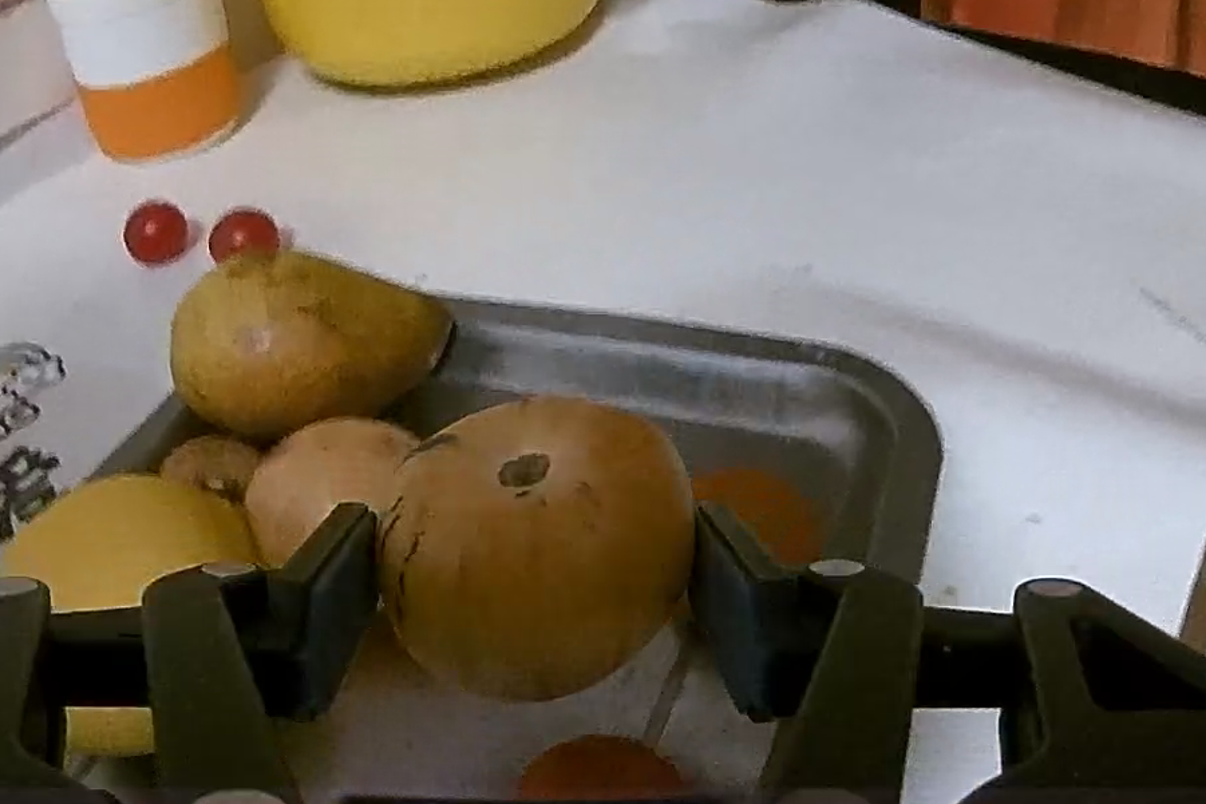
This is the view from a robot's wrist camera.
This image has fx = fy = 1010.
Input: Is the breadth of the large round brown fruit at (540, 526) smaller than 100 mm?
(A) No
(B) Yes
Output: B
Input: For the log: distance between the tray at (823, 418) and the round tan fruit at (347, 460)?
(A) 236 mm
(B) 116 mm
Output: B
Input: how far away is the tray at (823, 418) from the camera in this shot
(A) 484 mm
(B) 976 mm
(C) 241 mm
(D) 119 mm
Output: C
